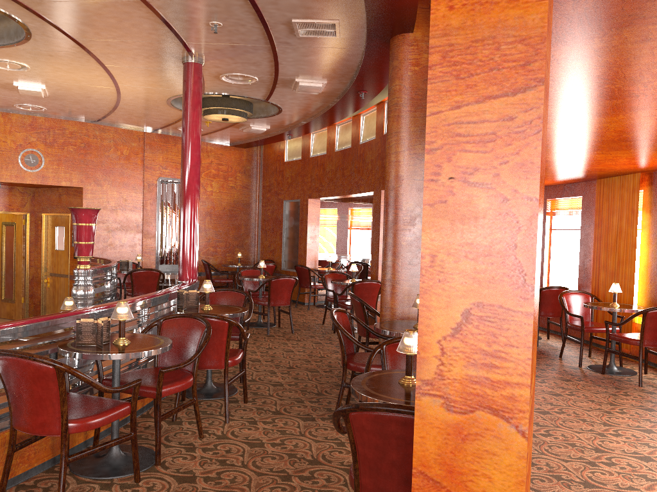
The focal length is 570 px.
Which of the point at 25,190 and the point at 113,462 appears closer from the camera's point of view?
the point at 113,462

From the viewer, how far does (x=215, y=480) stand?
3198 millimetres

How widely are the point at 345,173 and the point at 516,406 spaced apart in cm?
845

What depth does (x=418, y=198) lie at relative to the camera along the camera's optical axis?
194 inches

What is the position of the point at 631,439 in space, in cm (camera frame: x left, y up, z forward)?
(-219, -134, 410)

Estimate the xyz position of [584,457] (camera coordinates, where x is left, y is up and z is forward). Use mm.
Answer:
(-1681, -1335, 3732)

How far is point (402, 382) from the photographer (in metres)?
2.66

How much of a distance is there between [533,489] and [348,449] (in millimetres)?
1151

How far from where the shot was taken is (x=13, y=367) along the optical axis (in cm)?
269

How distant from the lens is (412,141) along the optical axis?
4911 mm

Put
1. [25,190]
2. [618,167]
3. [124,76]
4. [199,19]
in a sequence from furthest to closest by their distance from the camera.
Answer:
1. [25,190]
2. [124,76]
3. [618,167]
4. [199,19]

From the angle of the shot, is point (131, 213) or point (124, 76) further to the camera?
point (131, 213)

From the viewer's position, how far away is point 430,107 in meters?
1.37

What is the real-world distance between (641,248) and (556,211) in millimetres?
2061

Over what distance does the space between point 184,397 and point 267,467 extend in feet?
4.86

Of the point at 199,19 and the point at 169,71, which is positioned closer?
the point at 199,19

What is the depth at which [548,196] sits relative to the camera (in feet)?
28.9

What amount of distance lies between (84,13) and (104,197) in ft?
18.4

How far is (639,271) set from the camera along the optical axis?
22.4ft

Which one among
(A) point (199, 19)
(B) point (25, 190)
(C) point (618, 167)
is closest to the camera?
(A) point (199, 19)

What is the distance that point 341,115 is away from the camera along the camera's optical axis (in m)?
8.42

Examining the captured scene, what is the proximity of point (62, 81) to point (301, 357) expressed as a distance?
457cm

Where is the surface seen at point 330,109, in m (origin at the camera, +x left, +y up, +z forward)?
(-0.03, 2.04, 8.05)
